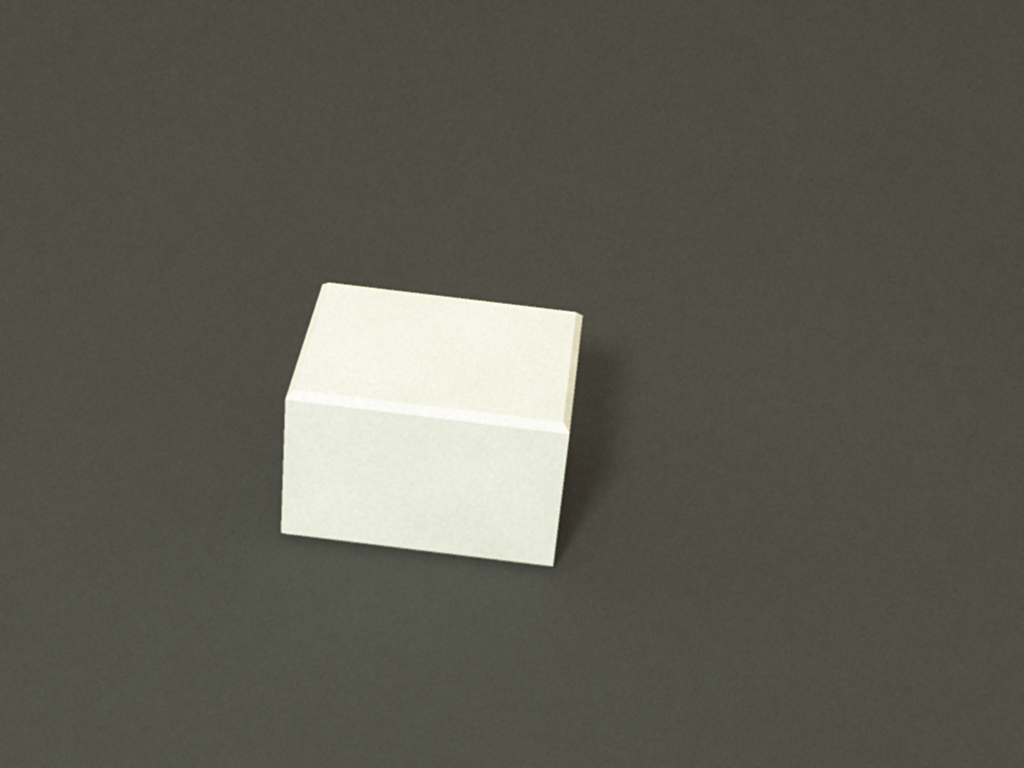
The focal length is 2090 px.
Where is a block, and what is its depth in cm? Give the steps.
Location: (430, 424)
Edge pixels: (286, 406), (567, 440)
Size in the image = sqrt((567 - 286)**2 + (440 - 406)**2) = 283 px
True size ~ 4.5 cm
Depth = focal length * true size / size in the image = 2090 * 4.5 / 283 = 33.2 cm
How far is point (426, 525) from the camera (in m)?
0.347
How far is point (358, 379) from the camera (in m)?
0.340
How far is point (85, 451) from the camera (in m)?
0.367
